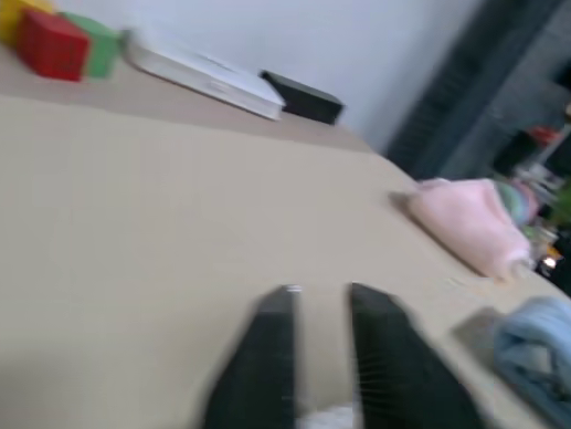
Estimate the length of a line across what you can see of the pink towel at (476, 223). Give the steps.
Actual span ≈ 14.4 cm
Edge pixels: (434, 180), (518, 265)
Span in the image = sqrt((518 - 434)^2 + (265 - 180)^2) = 120 px
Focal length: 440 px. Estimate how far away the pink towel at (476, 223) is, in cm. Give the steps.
Depth = focal length * actual span / span in the image = 440 * 14.4 / 120 = 52.8 cm
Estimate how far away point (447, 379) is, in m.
0.070
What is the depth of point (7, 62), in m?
0.339
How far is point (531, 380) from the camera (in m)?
0.315
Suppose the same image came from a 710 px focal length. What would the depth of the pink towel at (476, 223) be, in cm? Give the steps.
Depth = focal length * actual span / span in the image = 710 * 14.4 / 120 = 85.2 cm
